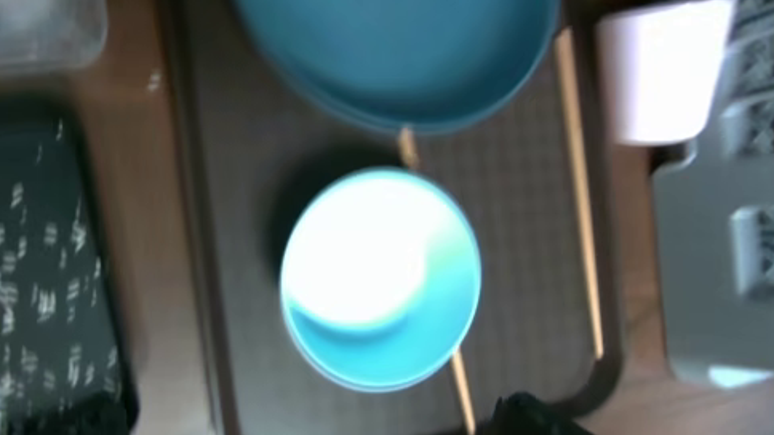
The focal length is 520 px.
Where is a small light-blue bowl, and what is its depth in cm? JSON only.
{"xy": [381, 267], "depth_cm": 33.7}
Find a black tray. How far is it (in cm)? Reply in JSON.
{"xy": [314, 434], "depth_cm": 32.8}
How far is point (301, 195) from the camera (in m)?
0.327
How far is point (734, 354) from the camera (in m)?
0.360
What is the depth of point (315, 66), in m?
0.323
